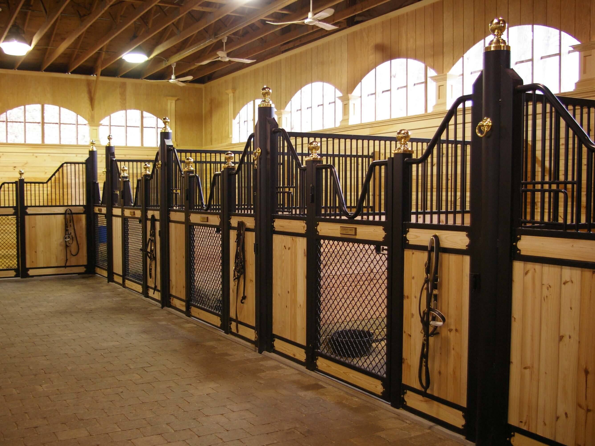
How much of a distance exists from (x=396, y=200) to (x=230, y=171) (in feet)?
7.90

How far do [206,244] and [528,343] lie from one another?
401 centimetres

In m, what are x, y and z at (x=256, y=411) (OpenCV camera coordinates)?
(-0.26, 1.20, 3.52)

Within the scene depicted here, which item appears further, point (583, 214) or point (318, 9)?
point (318, 9)

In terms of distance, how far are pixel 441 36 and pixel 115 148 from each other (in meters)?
10.1

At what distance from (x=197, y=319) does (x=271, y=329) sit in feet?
5.41

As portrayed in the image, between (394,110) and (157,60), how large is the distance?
7.58m

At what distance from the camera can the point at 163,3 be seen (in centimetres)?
1086

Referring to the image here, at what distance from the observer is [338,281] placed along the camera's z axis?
4405 mm

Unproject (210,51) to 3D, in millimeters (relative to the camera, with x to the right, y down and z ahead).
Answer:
(-2240, -4391, 14133)

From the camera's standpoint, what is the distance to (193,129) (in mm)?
17009

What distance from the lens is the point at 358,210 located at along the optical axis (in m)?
3.83

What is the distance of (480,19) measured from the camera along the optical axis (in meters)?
8.47

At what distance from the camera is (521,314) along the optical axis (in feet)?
8.97

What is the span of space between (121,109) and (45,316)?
10.6m

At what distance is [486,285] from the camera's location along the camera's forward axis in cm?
283

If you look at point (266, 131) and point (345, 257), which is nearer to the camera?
point (345, 257)

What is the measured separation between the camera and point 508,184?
2.74 meters

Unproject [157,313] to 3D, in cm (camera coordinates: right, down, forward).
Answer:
(-169, 108, 663)

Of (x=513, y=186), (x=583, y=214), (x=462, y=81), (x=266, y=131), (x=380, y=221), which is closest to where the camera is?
(x=513, y=186)

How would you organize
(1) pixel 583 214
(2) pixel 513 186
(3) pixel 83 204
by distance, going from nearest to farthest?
(2) pixel 513 186, (1) pixel 583 214, (3) pixel 83 204

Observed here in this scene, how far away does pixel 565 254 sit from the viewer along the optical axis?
8.31ft

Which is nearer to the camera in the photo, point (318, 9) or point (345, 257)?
point (345, 257)
